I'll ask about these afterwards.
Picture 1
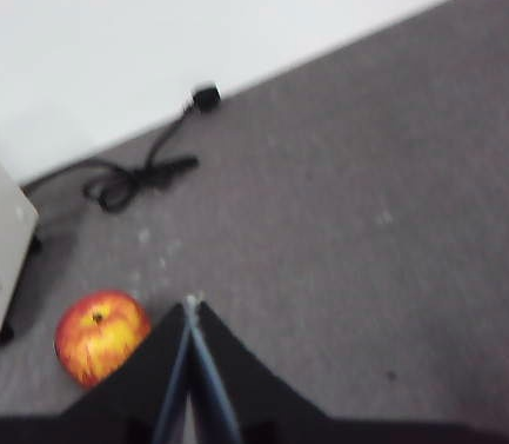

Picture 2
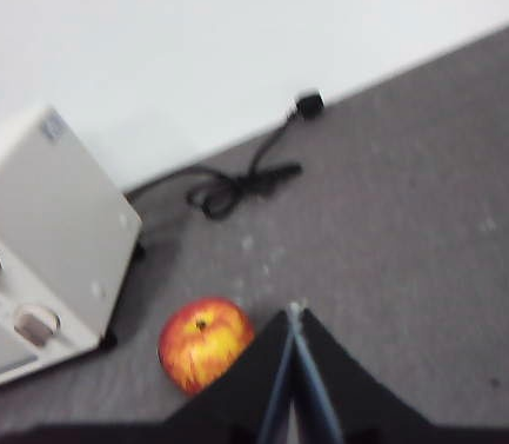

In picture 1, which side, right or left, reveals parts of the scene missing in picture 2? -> right
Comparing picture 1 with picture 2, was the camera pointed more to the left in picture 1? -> no
